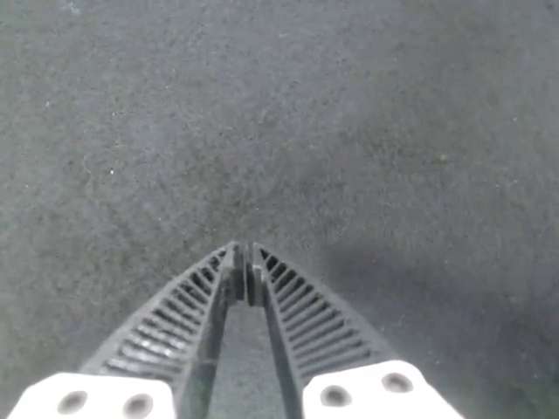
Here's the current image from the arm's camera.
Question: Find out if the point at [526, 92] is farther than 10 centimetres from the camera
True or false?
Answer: true

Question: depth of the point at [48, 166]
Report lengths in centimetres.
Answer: roughly 18.1 centimetres

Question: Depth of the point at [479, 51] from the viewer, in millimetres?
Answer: roughly 160 millimetres

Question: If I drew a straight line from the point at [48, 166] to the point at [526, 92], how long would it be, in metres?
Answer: roughly 0.204 metres

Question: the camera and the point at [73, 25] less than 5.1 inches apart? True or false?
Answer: false

